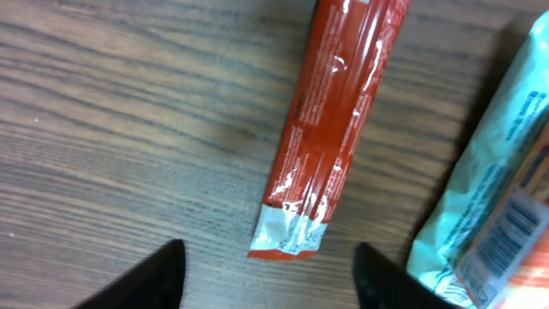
Input: If pixels are streamed from the bottom row upward, does the red stick packet at (x=355, y=24) arrive after the white label at (x=288, y=233)?
Output: Yes
Input: If the screen darkens row by row starting at the top, which of the barcode at (x=498, y=250) or the red stick packet at (x=355, y=24) goes dark first?
Output: The red stick packet
Input: Printed on a clear overhead transparency and flipped over, which side of the barcode at (x=498, y=250) would the red stick packet at (x=355, y=24) show up on, left or right?
Output: Right
Input: If a laser dot intended for the barcode at (x=498, y=250) fell on the red stick packet at (x=355, y=24), would the dot be off to the left or right of where it should be?
Output: Left
Input: If the two vertical halves of the frame changed places, would the part of the snack bag at (x=502, y=270) be found to the right of the centre line?
Output: No
